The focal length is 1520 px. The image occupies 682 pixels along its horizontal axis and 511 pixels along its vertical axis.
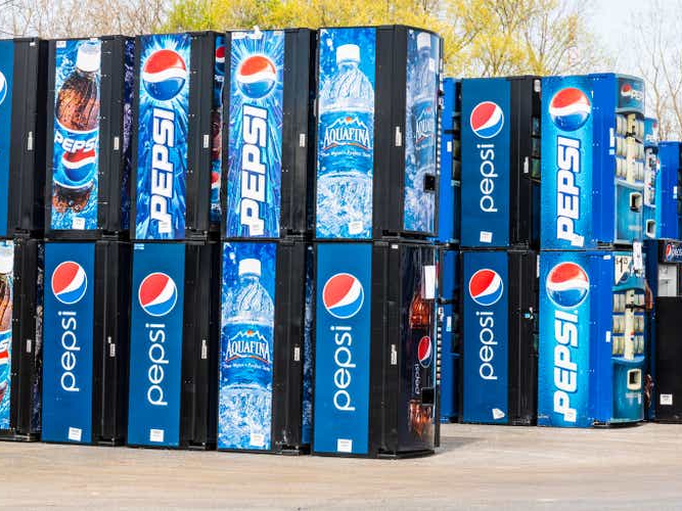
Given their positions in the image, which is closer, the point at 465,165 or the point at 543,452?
the point at 543,452

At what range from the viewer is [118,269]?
52.0 feet

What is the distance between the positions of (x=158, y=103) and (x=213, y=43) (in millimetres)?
843

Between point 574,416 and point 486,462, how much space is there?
4383 mm

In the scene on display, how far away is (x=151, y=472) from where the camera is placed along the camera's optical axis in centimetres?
1366

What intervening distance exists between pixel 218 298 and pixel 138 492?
365 centimetres

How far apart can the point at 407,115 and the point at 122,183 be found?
3.16 meters

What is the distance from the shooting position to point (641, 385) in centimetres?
1975

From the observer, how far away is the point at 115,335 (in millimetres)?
15841

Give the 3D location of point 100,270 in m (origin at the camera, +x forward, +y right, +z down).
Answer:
(15.92, -2.52, 0.16)

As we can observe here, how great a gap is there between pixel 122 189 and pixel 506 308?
586cm

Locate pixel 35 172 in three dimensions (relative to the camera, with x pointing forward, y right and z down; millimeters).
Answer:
(16184, -3262, -889)

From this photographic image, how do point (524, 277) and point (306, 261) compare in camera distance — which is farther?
point (524, 277)

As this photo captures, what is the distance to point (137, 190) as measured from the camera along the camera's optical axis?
15803mm

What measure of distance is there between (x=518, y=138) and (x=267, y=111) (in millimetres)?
5014

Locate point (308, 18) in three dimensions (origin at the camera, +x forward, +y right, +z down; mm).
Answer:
(45030, -971, -7027)

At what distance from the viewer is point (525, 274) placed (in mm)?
19424

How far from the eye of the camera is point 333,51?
15078mm

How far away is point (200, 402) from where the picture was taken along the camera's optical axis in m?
15.5

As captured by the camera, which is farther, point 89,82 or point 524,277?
point 524,277

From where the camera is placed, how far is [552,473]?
549 inches
